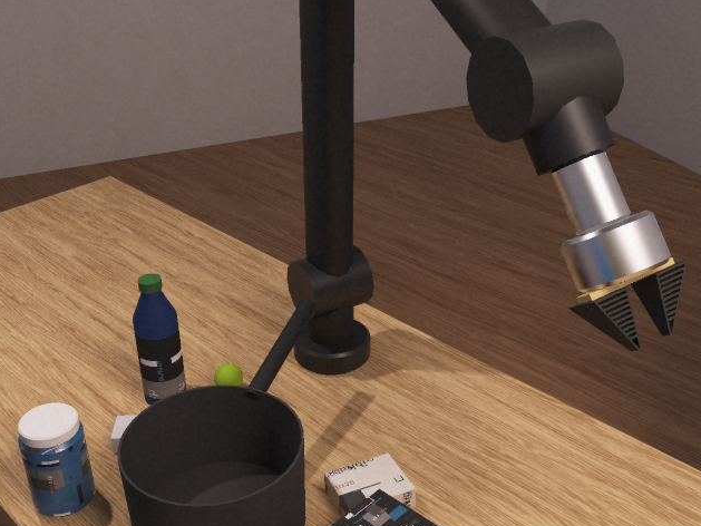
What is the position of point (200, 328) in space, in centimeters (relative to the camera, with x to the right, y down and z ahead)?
(-23.2, 10.1, 136.2)

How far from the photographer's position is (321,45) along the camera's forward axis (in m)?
1.037

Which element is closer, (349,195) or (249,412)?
(249,412)

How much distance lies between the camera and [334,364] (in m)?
1.236

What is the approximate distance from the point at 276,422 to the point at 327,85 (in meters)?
0.403

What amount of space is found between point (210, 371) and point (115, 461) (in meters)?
0.213

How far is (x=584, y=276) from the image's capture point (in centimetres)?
70.8

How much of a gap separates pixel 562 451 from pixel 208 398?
0.436 m

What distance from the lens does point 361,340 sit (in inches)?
49.67

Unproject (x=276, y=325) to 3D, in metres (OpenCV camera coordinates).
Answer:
(-0.113, 0.097, 1.364)

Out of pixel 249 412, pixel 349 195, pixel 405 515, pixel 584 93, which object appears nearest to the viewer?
pixel 584 93

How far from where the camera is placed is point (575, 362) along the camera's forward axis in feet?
9.328

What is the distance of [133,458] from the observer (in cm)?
98.4

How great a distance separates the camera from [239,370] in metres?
1.205

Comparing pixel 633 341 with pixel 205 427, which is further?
pixel 205 427

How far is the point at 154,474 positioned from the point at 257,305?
433 mm

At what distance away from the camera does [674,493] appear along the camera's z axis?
1036 mm

